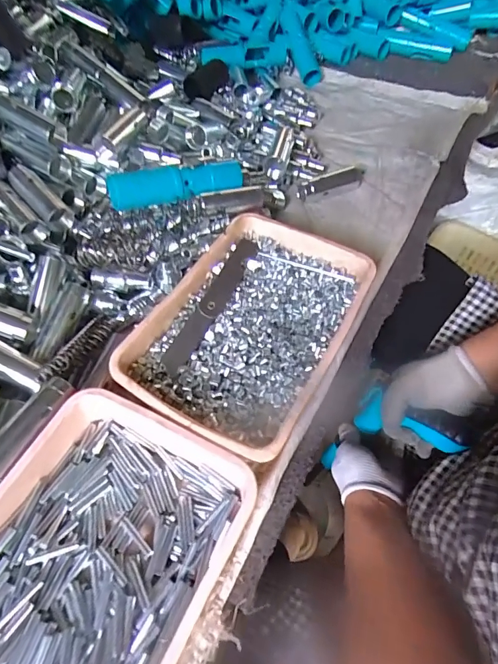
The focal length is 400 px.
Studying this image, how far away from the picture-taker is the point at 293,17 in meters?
0.608

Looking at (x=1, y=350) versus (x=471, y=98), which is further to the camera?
(x=471, y=98)

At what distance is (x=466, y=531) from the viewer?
0.265m

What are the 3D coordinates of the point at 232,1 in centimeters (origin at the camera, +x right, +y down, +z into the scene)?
(-2.9, -56.5, 67.8)

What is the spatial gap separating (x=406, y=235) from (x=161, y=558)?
363 mm

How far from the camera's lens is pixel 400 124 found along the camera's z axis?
0.539m

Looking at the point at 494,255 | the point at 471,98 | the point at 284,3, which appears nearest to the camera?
the point at 471,98

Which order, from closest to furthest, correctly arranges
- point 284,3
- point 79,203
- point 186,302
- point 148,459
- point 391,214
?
point 148,459 → point 186,302 → point 79,203 → point 391,214 → point 284,3

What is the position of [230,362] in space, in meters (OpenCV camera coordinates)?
(-0.015, 0.023, 0.308)

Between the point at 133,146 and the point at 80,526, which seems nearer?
the point at 80,526

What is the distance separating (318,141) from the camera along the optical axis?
0.507 meters

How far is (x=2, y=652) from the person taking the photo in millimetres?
208

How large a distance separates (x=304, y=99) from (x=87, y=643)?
0.607 m

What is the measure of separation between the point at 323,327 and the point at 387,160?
0.911 ft

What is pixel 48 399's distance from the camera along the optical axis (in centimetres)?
26.6

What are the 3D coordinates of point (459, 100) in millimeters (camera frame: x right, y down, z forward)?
(298, -327, 559)

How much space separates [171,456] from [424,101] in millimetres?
584

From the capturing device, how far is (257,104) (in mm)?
521

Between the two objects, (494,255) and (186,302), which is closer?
(186,302)

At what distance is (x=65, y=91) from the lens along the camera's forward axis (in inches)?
15.29

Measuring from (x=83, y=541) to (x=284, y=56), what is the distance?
0.658m

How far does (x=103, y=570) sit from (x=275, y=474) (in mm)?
119

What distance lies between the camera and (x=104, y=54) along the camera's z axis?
0.485 m
